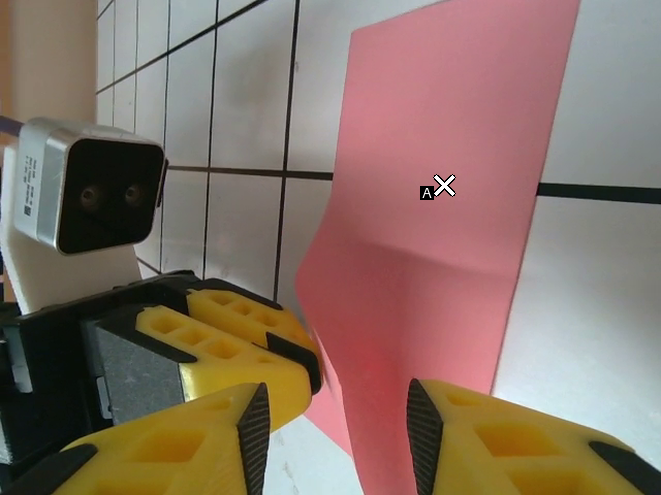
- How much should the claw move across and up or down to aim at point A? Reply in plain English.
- About 4 cm to the right and 3 cm up.
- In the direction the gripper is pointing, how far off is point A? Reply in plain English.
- 7 cm more.
